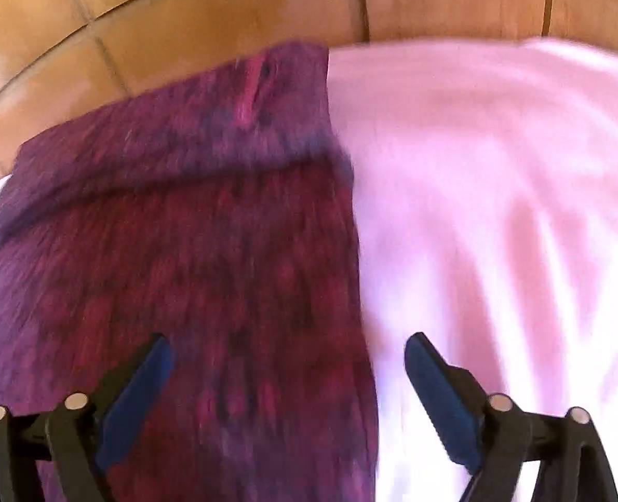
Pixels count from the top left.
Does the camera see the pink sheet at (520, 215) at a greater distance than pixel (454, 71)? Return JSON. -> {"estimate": false}
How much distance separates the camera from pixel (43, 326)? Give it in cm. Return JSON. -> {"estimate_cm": 15.1}
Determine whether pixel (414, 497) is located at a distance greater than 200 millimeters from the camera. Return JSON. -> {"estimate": false}
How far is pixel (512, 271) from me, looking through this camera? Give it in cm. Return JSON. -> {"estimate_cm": 15.3}
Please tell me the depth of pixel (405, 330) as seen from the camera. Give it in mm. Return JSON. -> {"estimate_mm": 145}
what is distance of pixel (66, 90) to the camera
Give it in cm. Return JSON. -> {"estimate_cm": 38.4}
